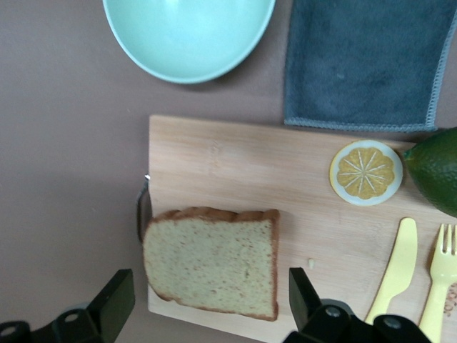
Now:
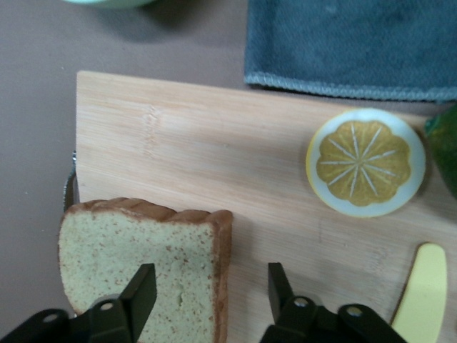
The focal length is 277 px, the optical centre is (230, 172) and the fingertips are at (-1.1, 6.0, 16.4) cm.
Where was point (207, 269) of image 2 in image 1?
[267, 250]
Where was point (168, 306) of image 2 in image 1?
[238, 279]
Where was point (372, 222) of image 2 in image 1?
[372, 208]
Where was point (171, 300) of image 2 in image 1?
[239, 275]
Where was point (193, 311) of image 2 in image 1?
[257, 280]
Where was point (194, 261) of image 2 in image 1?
[258, 246]
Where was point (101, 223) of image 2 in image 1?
[181, 227]
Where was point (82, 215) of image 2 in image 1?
[165, 223]
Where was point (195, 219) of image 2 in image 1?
[256, 217]
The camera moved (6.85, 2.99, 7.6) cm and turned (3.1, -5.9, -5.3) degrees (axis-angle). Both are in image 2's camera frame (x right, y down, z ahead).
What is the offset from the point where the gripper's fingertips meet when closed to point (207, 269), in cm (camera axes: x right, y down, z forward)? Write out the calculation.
Same point in image 1: (267, 250)
Lens distortion: small
With the camera's turn undone = (267, 250) rotated by (-3.1, 5.9, 5.3) degrees = (289, 273)
Parallax in x = 289 - 207 = 82 px
Pixels from centre = 289 - 230 = 59 px
Depth = (focal length * move right - pixels from centre * move ahead) / parallax = (277 * 6.85 - 59 * 7.6) / 82 = (1897.45 - 448.4) / 82 = 1449.05 / 82 = 17.7 cm
Right of the camera = (x - centre x) * depth / focal length = (207 - 230) * 17.7 / 277 = -1.5 cm
Down from the camera = (y - centre y) * depth / focal length = (269 - 172) * 17.7 / 277 = 6.2 cm
From the fingertips = (right, down, depth) - fingertips = (-1.5, 6.2, 17.7) - (-1.1, 6.0, 16.4) = (-0.4, 0.2, 1.3) cm
Is that point where the fingertips would close? maybe
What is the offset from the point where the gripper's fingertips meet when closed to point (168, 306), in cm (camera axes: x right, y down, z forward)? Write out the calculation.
Same point in image 1: (238, 279)
Lens distortion: small
With the camera's turn undone = (238, 279) rotated by (-3.1, 5.9, 5.3) degrees = (256, 299)
Parallax in x = 256 - 168 = 88 px
Pixels from centre = 256 - 230 = 26 px
Depth = (focal length * move right - pixels from centre * move ahead) / parallax = (277 * 6.85 - 26 * 7.6) / 88 = (1897.45 - 197.6) / 88 = 1699.85 / 88 = 19.3 cm
Right of the camera = (x - centre x) * depth / focal length = (168 - 230) * 19.3 / 277 = -4.3 cm
Down from the camera = (y - centre y) * depth / focal length = (306 - 172) * 19.3 / 277 = 9.3 cm
From the fingertips = (right, down, depth) - fingertips = (-4.3, 9.3, 19.3) - (-1.1, 6.0, 16.4) = (-3.2, 3.3, 2.9) cm
Is that point where the fingertips would close? no
